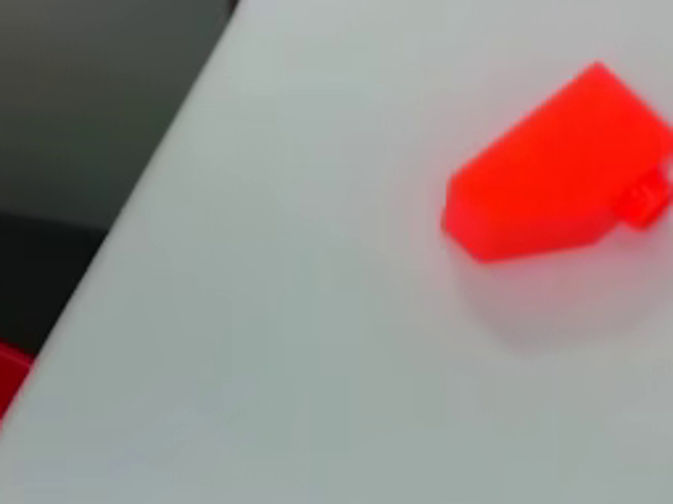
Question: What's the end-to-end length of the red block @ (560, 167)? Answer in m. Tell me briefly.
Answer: It comes to about 0.035 m.

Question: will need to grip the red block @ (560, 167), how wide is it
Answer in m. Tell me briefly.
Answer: I'd estimate 0.021 m.

